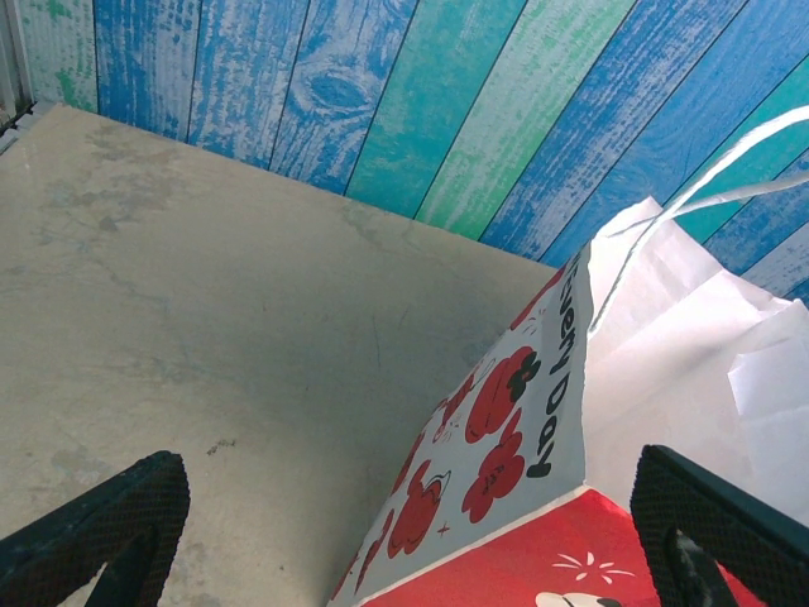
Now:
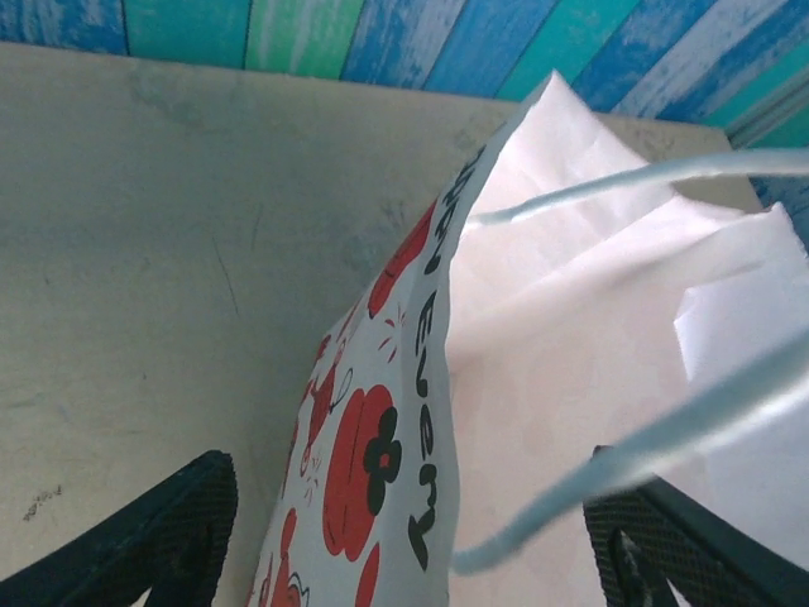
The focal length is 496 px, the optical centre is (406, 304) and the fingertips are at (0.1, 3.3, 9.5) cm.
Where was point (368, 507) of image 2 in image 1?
[510, 400]
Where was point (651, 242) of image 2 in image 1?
[712, 322]
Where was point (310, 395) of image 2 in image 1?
[439, 409]
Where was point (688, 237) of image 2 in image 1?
[739, 325]
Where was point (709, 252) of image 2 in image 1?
[755, 335]
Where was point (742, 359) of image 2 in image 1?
[778, 395]
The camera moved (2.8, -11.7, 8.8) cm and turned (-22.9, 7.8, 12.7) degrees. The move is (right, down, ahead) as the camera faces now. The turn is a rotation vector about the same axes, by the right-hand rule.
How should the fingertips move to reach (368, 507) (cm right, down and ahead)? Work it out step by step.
Same point in image 1: (510, 400)
Lens distortion: small
Corrected for the turn = (510, 400) rotated by (22.9, -7.8, -12.7) degrees = (438, 183)
Parallax in y = 183 - 507 = -324 px
Pixels from centre = 183 - 304 = -121 px
Depth = (focal length × move down - pixels from centre × move ahead) / parallax = (496 × (-11.7) - (-121) × 8.8) / (-324) = (-5803.2 - (-1064.8)) / (-324) = -4738.4 / (-324) = 14.6 cm
Right of the camera = (x - centre x) × depth / focal length = (368 - 406) × 14.6 / 496 = -1.1 cm
Down from the camera = (y - centre y) × depth / focal length = (507 - 304) × 14.6 / 496 = 6.0 cm
From the fingertips = (right, down, depth) - fingertips = (-1.1, 6.0, 14.6) - (0.1, 3.3, 9.5) = (-1.2, 2.7, 5.1) cm
Between the fingers? no
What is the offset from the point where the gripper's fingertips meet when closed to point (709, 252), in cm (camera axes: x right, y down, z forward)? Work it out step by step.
Same point in image 1: (755, 335)
Lens distortion: small
Corrected for the turn = (755, 335) rotated by (22.9, -7.8, -12.7) degrees = (663, 64)
Parallax in y = 64 - 252 = -188 px
Pixels from centre = 64 - 304 = -240 px
Depth = (focal length × move down - pixels from centre × move ahead) / parallax = (496 × (-11.7) - (-240) × 8.8) / (-188) = (-5803.2 - (-2112)) / (-188) = -3691.2 / (-188) = 19.6 cm
Right of the camera = (x - centre x) × depth / focal length = (709 - 406) × 19.6 / 496 = 12.0 cm
Down from the camera = (y - centre y) × depth / focal length = (252 - 304) × 19.6 / 496 = -2.1 cm
From the fingertips = (right, down, depth) - fingertips = (12.0, -2.1, 19.6) - (0.1, 3.3, 9.5) = (11.9, -5.4, 10.1) cm
Between the fingers? no
